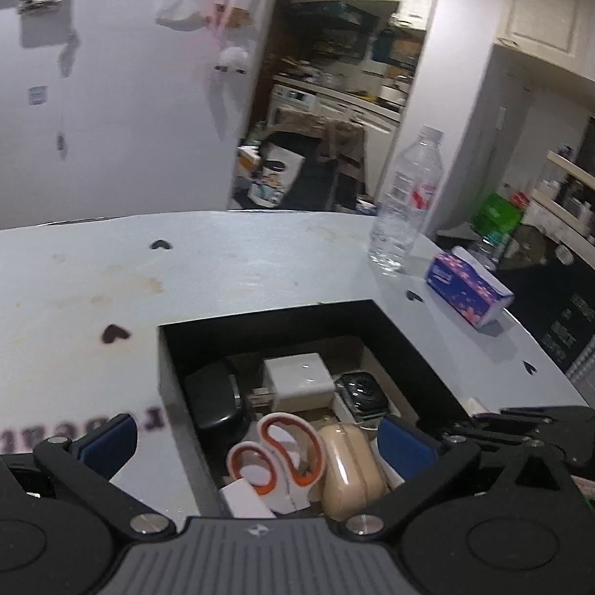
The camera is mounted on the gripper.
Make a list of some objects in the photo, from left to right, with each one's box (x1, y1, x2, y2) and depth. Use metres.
black box: [159, 300, 467, 516], 0.341 m
white orange scissors: [226, 412, 325, 513], 0.219 m
black chair: [233, 132, 339, 211], 1.266 m
white power adapter: [263, 353, 335, 413], 0.283 m
clear plastic bottle: [369, 127, 443, 272], 0.463 m
purple tissue box: [426, 247, 514, 328], 0.439 m
clear plastic bottle: [468, 230, 510, 272], 1.464 m
green plastic bag: [472, 193, 522, 239], 1.539 m

